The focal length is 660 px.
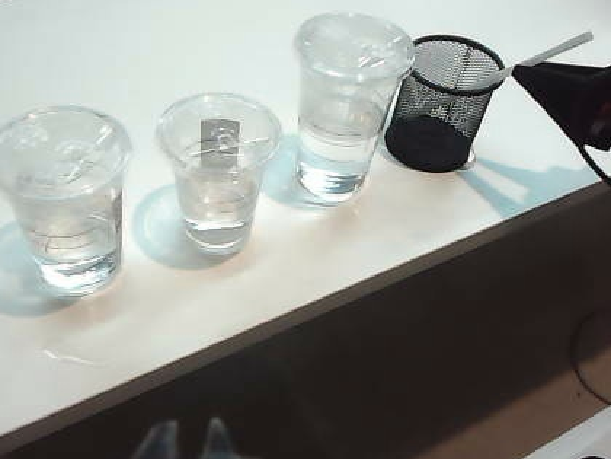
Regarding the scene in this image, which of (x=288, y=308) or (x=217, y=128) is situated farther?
(x=288, y=308)

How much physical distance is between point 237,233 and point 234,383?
80.4 centimetres

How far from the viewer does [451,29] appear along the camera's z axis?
0.829m

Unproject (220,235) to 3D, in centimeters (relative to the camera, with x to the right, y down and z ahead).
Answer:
(-6.8, 0.5, 52.7)

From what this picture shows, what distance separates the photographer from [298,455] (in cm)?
120.2

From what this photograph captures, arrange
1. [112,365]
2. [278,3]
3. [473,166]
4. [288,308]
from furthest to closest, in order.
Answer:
[278,3]
[473,166]
[288,308]
[112,365]

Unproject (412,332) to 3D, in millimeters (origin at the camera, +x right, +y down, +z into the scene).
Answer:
(219, 212, 1403)

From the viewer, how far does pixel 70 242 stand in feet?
1.501

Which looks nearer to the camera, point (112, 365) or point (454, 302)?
point (112, 365)

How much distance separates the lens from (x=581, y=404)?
1.340m

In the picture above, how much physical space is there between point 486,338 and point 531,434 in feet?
0.674

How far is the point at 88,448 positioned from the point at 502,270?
3.130 ft

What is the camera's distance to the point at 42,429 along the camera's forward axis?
1.461ft

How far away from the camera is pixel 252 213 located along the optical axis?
0.529 metres

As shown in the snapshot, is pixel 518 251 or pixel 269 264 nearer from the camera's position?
pixel 269 264

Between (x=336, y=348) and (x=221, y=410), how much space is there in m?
0.263

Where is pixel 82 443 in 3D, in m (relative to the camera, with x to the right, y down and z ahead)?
(-0.393, 0.375, 1.167)

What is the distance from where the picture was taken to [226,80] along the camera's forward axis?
709 mm

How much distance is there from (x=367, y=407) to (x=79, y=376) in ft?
2.923

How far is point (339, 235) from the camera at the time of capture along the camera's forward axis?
1.899 ft

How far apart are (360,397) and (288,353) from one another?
16.0 centimetres

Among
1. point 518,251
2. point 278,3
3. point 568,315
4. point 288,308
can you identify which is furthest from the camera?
point 518,251

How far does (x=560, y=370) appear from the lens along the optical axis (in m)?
1.385
